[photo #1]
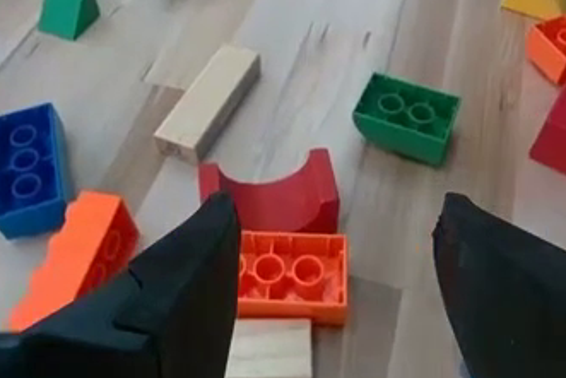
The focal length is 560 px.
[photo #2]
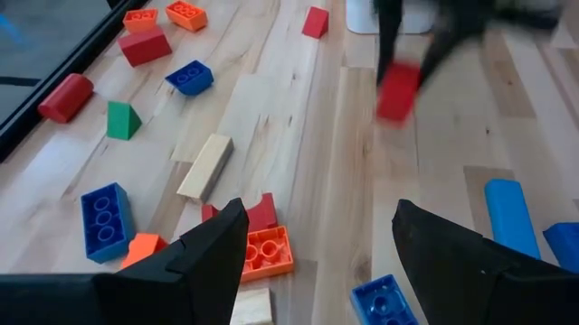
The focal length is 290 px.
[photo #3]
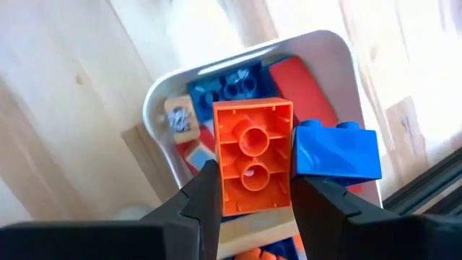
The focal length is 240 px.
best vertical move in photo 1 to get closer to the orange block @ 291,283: down
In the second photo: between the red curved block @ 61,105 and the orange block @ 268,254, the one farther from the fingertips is the red curved block.
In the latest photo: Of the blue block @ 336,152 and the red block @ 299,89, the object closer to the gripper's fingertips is the blue block.
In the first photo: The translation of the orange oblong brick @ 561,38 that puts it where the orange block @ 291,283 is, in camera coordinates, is 0.15 m to the left, 0.11 m down and 0.08 m back.
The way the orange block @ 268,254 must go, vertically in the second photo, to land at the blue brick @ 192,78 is up.
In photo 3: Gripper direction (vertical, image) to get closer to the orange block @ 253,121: up.
